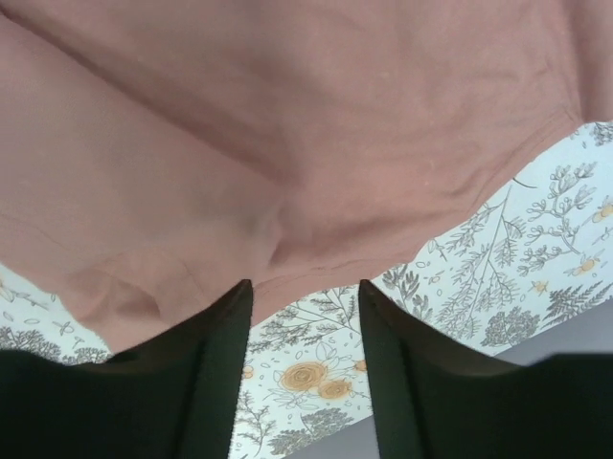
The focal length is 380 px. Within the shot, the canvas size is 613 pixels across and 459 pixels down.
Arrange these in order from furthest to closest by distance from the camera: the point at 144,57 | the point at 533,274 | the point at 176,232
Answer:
the point at 533,274 → the point at 176,232 → the point at 144,57

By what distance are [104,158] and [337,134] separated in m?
0.116

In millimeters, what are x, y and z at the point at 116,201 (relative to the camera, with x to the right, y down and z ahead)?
(-98, -17, 193)

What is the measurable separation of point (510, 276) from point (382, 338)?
0.827 ft

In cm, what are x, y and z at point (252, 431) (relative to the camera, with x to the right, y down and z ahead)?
(-5.1, 18.7, 35.2)

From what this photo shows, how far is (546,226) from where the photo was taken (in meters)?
0.280

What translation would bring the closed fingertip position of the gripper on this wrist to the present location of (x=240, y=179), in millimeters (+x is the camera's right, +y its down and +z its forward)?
(-34, -48, 53)

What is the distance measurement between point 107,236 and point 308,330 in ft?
0.509

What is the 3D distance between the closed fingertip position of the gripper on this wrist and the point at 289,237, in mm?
84

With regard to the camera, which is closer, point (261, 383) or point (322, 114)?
point (322, 114)

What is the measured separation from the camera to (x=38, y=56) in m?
0.151

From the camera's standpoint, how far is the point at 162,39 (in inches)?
6.19

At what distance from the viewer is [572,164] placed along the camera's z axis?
251 millimetres

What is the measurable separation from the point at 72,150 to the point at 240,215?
0.088m

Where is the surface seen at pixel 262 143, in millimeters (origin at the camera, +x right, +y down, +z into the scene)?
(-23, -46, 194)

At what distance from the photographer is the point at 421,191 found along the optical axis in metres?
0.230

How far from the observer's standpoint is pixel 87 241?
0.203 m

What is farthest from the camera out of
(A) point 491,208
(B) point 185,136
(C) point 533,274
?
(C) point 533,274

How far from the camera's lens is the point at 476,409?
0.051m

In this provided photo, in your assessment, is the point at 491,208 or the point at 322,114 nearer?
the point at 322,114

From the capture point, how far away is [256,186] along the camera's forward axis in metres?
0.207

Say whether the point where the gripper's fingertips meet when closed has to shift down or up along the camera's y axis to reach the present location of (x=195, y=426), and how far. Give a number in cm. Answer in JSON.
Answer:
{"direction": "down", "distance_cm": 2.0}

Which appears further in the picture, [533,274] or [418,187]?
[533,274]

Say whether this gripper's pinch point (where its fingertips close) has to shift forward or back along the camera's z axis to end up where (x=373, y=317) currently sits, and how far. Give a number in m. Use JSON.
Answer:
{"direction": "back", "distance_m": 0.036}

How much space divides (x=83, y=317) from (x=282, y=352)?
141 mm

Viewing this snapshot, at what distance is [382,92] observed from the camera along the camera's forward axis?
0.192m

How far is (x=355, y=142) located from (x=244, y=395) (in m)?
0.230
